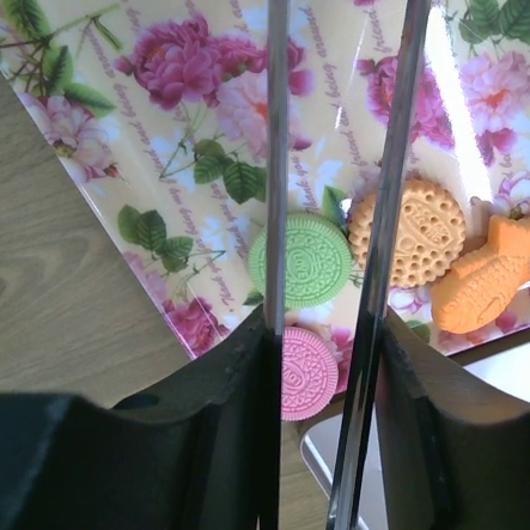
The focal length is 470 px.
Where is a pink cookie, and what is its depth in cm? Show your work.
Location: (309, 365)
Edges: (309, 416), (311, 332)
Size in pixels = √((311 - 309)² + (416 - 332)²) = 84 px
Real size ≈ 4.1 cm
Depth = focal length × real size / size in pixels = 470 × 4.1 / 84 = 22.9 cm
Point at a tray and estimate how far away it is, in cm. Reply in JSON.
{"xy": [136, 66], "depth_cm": 16.8}
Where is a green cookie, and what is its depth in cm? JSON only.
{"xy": [320, 263], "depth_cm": 20.0}
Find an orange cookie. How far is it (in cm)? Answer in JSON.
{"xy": [485, 279], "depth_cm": 19.7}
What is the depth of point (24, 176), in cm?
18.7
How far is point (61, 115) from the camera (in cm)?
16.8
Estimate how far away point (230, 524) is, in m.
0.079
